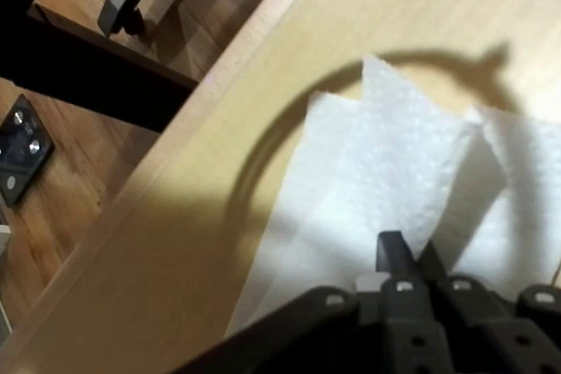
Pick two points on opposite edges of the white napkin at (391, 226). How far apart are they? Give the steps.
Physical span ≈ 10.5 cm
Endpoints: (281, 188), (551, 281)
Span in the image = sqrt((551 - 281)^2 + (281 - 188)^2) = 286 px
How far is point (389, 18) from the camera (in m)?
0.20
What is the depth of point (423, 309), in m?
0.12
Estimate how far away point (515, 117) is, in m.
0.17
